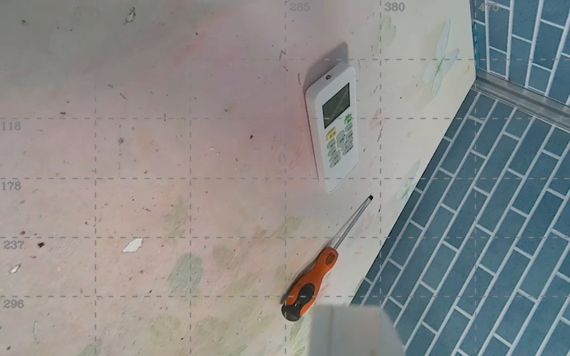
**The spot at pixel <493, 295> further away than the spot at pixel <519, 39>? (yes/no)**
yes

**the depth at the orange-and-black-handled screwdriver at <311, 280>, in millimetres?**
473

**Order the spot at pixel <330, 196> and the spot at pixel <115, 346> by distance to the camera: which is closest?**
spot at pixel <115, 346>

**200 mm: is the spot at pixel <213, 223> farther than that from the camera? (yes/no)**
yes

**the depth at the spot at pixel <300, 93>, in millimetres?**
315

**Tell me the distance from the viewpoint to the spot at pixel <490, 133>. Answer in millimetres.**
695

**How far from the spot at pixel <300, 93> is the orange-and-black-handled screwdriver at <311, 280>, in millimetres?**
249

